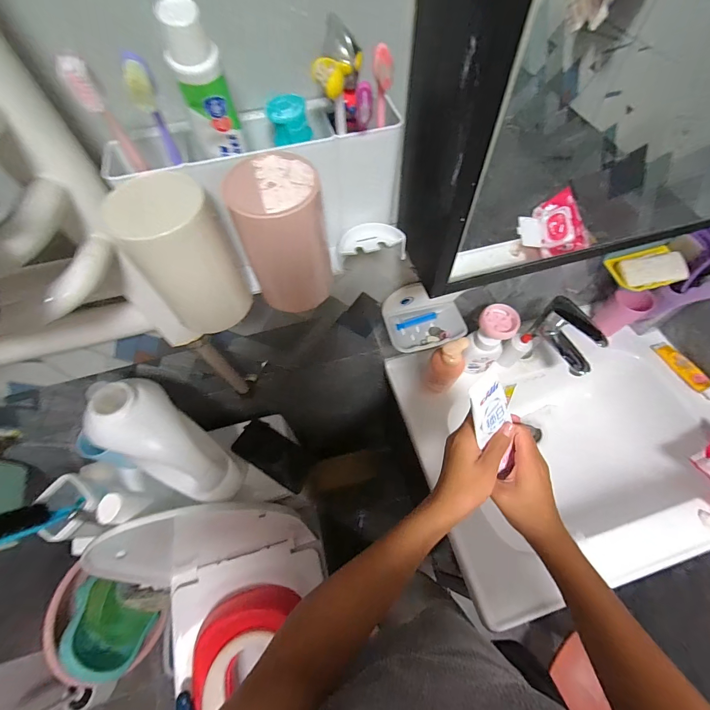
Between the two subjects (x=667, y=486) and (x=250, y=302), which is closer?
(x=250, y=302)

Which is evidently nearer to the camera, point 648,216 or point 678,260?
point 678,260

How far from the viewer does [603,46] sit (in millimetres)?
696

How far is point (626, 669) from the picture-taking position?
0.978 feet

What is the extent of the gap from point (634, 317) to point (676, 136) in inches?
12.78

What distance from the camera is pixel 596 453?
2.424 ft

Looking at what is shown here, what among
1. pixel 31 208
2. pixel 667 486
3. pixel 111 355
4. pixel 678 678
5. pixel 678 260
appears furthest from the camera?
pixel 667 486

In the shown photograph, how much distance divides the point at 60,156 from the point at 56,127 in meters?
0.02

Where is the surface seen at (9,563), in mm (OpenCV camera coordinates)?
(-812, 490, 806)

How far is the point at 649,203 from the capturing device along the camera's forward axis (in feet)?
2.25

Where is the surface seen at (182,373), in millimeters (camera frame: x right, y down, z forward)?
(-288, 31, 573)

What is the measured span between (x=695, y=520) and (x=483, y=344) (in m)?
0.43

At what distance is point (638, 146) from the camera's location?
0.68m

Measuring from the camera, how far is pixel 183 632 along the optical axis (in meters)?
0.77

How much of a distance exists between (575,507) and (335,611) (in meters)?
0.66

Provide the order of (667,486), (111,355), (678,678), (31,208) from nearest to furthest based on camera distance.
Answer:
(31,208), (678,678), (111,355), (667,486)

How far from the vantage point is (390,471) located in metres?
1.08

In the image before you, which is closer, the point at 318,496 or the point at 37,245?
the point at 37,245

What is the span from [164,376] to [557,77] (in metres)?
1.09

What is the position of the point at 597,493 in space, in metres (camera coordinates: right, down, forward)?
(0.518, 0.296, 0.731)

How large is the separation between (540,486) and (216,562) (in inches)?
31.46

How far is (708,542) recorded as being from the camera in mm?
541

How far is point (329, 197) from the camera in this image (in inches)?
11.99
